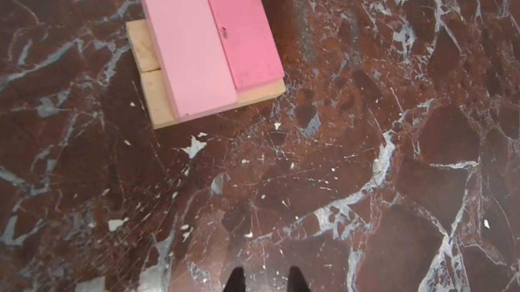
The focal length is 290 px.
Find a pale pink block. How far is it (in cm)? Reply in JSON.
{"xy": [175, 1], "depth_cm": 13.6}
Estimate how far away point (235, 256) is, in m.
0.15
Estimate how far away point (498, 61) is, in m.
0.28
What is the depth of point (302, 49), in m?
0.19
